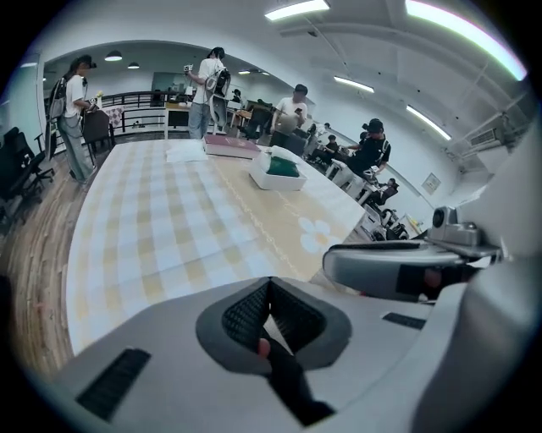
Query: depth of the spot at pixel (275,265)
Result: 24.6 centimeters
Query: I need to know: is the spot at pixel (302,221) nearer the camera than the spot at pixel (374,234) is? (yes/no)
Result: yes
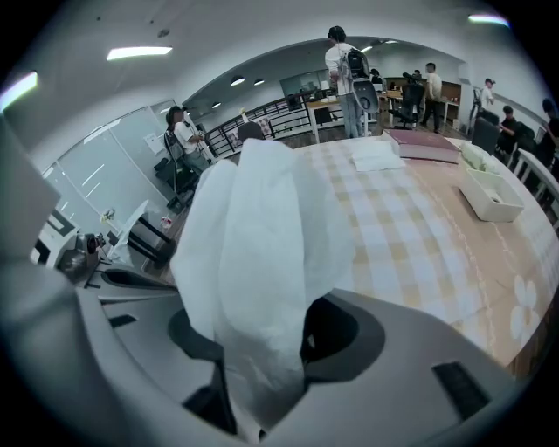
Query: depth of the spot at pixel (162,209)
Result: 218.2 centimeters
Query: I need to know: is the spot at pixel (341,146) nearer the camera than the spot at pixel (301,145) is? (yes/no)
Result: yes
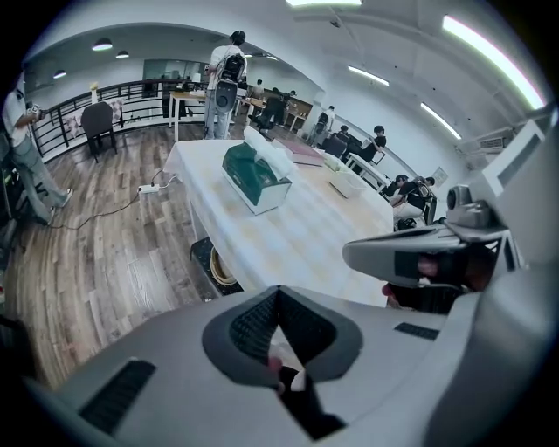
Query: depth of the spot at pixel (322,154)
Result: 78.6 centimeters
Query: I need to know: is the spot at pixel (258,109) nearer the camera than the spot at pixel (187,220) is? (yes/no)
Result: no
